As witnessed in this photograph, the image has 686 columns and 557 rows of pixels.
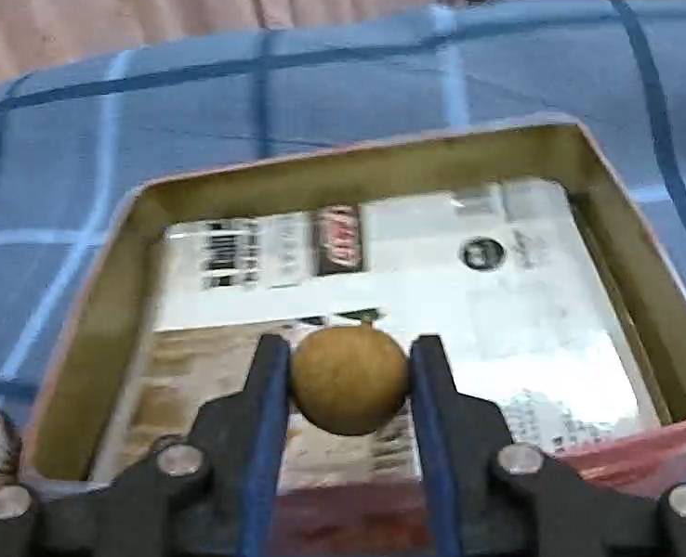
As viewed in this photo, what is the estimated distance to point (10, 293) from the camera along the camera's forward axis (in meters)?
0.280

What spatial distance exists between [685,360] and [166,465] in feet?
0.459

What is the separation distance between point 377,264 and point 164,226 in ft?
0.333

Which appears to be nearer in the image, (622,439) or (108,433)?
(622,439)

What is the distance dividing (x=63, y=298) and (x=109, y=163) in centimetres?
9.6

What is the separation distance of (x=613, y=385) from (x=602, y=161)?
0.082 m

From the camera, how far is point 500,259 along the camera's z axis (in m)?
0.232

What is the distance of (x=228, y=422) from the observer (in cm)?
9.3

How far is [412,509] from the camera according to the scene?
132mm

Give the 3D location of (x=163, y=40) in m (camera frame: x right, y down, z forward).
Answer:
(-0.438, -0.565, 1.238)

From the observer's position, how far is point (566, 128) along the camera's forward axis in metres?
0.218

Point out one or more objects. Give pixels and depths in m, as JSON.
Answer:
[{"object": "tin", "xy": [659, 267], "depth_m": 0.157}, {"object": "small round brown fruit", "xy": [348, 378], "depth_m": 0.112}]

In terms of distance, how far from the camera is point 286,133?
29.7 cm

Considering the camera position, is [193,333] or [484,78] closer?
[193,333]

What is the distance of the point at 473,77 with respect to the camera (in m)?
0.272

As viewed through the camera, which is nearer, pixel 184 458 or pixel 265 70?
pixel 184 458

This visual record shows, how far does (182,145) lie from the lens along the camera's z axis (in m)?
0.312

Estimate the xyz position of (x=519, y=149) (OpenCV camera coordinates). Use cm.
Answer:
(7.6, -5.4, 23.3)
